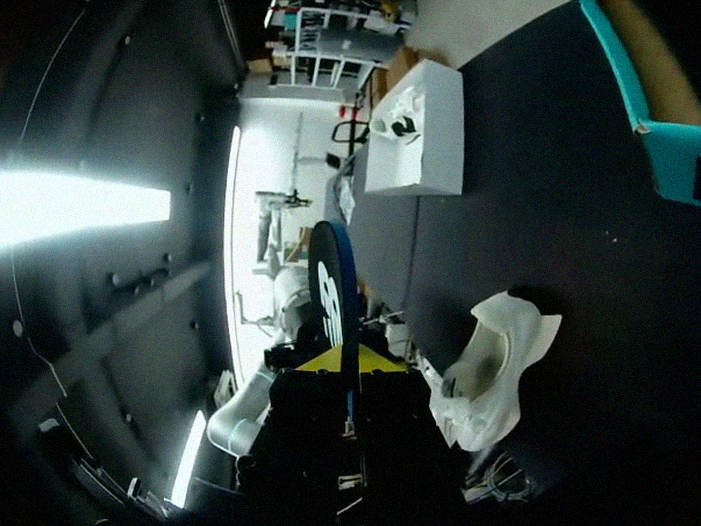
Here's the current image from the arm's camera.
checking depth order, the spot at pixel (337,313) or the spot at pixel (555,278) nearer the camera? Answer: The spot at pixel (337,313)
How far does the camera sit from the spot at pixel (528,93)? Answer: Around 233 mm
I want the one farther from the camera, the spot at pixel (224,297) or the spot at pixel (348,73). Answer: The spot at pixel (224,297)
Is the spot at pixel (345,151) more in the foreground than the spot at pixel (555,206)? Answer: No
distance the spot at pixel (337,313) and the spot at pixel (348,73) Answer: Around 5415 mm
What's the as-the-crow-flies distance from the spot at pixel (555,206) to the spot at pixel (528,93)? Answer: Around 185 mm
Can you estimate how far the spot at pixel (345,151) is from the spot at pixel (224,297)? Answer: Around 4032 mm
